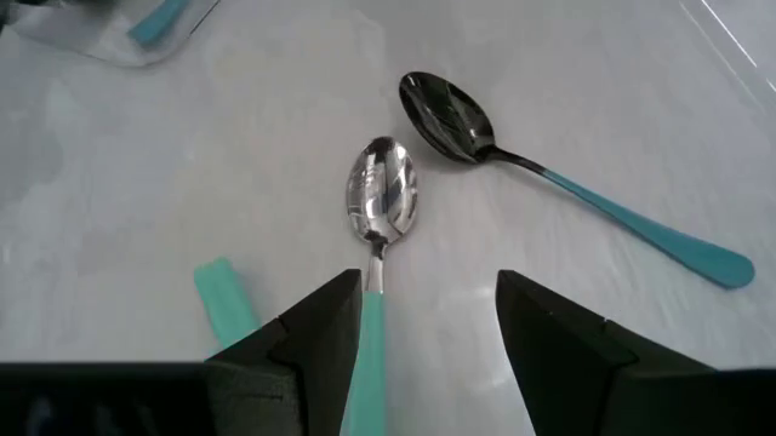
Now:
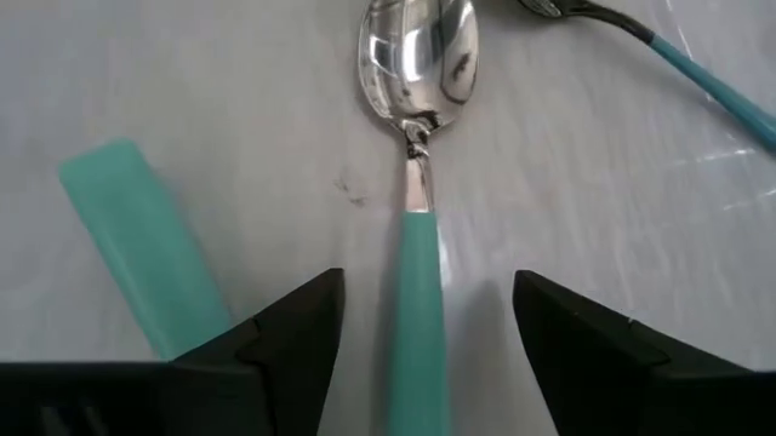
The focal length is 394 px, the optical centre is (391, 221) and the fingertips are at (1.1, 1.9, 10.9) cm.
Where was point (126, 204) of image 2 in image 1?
[220, 292]
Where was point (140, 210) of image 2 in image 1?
[226, 295]
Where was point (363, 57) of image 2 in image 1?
[345, 206]
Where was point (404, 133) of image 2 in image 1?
[372, 245]
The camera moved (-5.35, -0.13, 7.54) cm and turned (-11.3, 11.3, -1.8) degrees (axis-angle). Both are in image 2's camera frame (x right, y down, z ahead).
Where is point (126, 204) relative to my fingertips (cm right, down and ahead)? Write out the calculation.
Same point in image 1: (220, 292)
Lens distortion: small
With the camera's turn undone = (220, 292) rotated by (11.3, -11.3, 1.8) degrees = (120, 210)
Disparity in x = 120 - 126 = -6 px, too small to triangulate
Depth by eye ≈ 9.8 cm
Right of the camera = (x - centre x) × depth / focal length = (126 - 391) × 9.8 / 394 = -6.6 cm
Down from the camera = (y - centre y) × depth / focal length = (204 - 221) × 9.8 / 394 = -0.4 cm
Offset = (right, down, depth) - fingertips = (-6.6, -0.4, 9.8) - (1.1, 1.9, 10.9) = (-7.7, -2.3, -1.1) cm
Between the fingers? no
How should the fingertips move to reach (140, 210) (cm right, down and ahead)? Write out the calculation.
Same point in image 1: (226, 295)
Lens distortion: small, but the shift is too small to rely on once the turn is undone
Depth by eye ≈ 9.9 cm
Right of the camera = (x - centre x) × depth / focal length = (140 - 391) × 9.9 / 394 = -6.3 cm
Down from the camera = (y - centre y) × depth / focal length = (210 - 221) × 9.9 / 394 = -0.3 cm
Offset = (right, down, depth) - fingertips = (-6.3, -0.3, 9.9) - (1.1, 1.9, 10.9) = (-7.4, -2.2, -1.0) cm
Between the fingers? no
